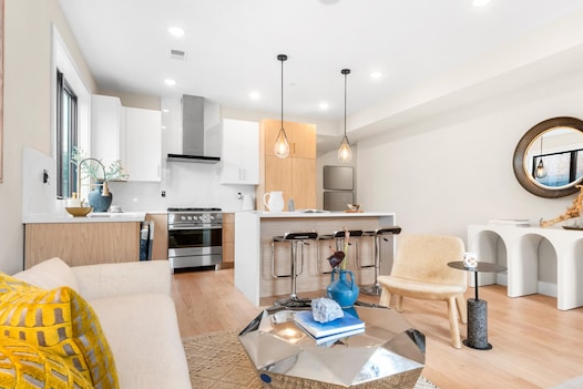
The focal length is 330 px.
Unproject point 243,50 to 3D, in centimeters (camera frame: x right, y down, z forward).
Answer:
(-53, -160, 373)

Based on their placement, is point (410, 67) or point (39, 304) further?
point (410, 67)

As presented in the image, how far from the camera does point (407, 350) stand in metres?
1.36

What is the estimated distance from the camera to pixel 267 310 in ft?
5.84

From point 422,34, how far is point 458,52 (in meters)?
0.62

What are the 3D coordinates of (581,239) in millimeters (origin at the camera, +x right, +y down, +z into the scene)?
(2808, 440, 3056)

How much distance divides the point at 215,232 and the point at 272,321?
12.0 ft

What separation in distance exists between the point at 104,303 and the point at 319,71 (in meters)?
3.53

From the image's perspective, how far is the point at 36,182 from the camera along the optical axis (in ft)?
7.62

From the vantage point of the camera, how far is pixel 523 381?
1761 mm

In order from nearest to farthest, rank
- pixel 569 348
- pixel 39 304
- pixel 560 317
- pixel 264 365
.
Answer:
1. pixel 39 304
2. pixel 264 365
3. pixel 569 348
4. pixel 560 317

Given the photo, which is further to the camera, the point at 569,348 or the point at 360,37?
the point at 360,37

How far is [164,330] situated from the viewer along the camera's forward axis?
146 cm

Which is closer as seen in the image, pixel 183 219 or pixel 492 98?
pixel 492 98

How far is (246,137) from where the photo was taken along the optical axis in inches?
219

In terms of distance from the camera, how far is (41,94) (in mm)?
2419

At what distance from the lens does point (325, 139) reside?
6756mm

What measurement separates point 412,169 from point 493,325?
3264 millimetres

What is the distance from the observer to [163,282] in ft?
7.06

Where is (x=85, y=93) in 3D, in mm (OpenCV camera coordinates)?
(-2452, -1205, 4107)

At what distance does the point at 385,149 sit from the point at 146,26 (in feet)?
14.3

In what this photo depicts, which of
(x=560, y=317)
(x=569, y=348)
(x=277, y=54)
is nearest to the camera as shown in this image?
(x=569, y=348)

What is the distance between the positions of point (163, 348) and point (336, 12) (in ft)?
9.61
